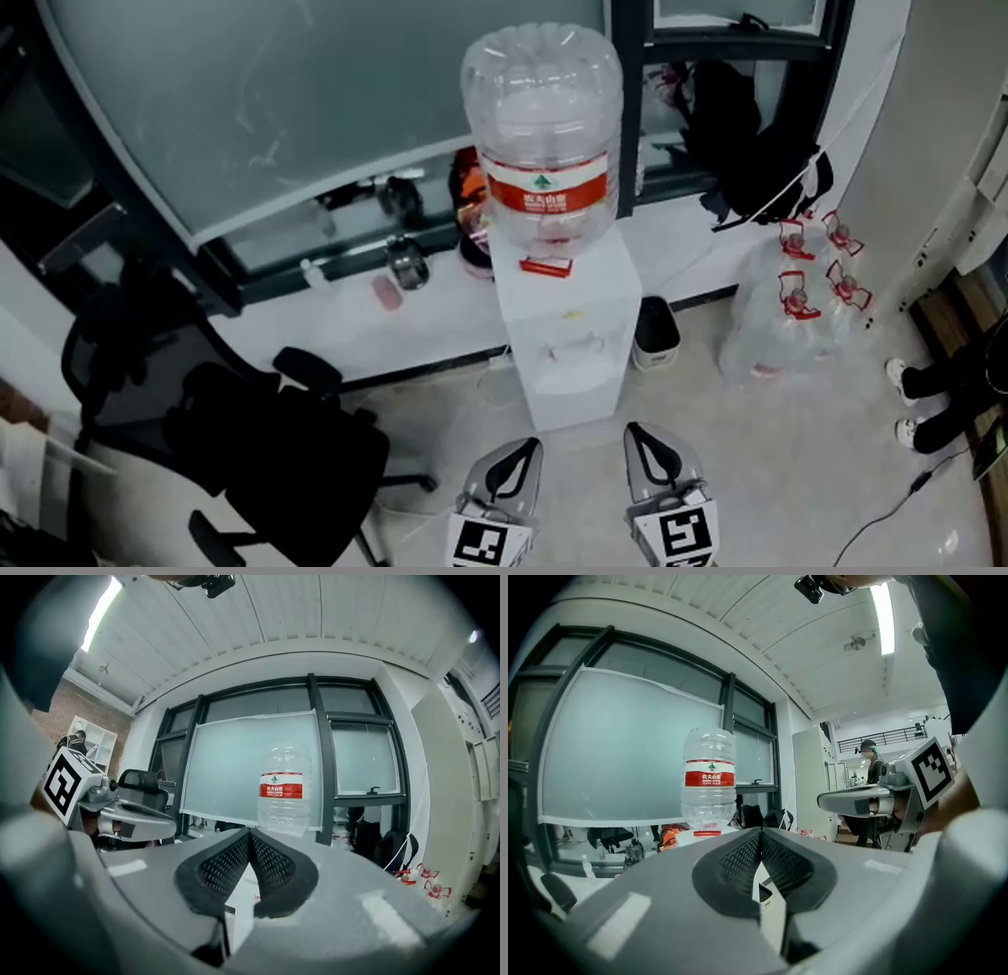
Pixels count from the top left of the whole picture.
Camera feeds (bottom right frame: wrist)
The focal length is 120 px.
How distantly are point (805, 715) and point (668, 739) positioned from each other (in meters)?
2.580

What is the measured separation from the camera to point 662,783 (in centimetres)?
77.2

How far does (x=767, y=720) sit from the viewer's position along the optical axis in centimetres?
189.4

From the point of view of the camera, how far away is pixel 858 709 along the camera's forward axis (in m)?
1.903

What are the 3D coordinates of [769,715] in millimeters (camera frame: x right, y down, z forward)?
(178, -988, 1907)

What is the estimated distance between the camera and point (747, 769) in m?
1.423

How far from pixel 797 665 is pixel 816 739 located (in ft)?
3.994

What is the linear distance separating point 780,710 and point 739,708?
727 mm

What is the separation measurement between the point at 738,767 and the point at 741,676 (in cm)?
125.3

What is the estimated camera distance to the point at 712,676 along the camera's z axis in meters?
1.211

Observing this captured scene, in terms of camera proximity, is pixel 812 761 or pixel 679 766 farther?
pixel 812 761

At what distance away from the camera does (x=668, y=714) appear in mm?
812

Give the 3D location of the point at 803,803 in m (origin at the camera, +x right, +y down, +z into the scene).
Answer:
(0.584, 0.401, 1.490)

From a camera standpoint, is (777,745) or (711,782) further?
(777,745)

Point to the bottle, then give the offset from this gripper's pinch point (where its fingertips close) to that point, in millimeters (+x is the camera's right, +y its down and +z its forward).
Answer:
[711, 782], offset (-180, -21, 294)

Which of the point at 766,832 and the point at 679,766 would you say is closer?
the point at 766,832

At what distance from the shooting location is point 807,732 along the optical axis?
1507 mm

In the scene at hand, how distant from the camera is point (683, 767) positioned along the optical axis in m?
0.423
